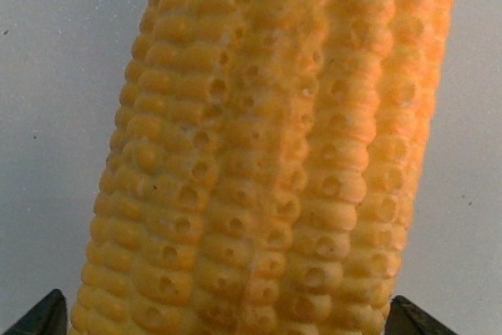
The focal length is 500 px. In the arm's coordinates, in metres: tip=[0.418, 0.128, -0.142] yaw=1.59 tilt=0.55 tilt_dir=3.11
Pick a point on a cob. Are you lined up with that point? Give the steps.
Cob: at (260, 207)
Spot straight below the gripper: (225, 311)
Gap right in the image: about 0.000 m
Gap up in the image: about 0.021 m
Image right, in the arm's axes = (cos(yaw), sin(yaw)) = (cos(1.59), sin(1.59)) = (-0.019, 1.000)
Image up, in the arm's axes = (-sin(yaw), cos(yaw)) = (-1.000, -0.019)
Move = gap right * image right + gap up * image up = 0.000 * (-0.019, 1.000) + 0.021 * (-1.000, -0.019) = (-0.021, 0.000) m
Goal = tip + move = (0.418, 0.128) + (-0.021, 0.000) = (0.397, 0.128) m
Length of the move = sqrt((-0.021)^2 + 0.000^2) = 0.021 m
Lined up (within 0.02 m)? 0.021 >= 0.02, so no
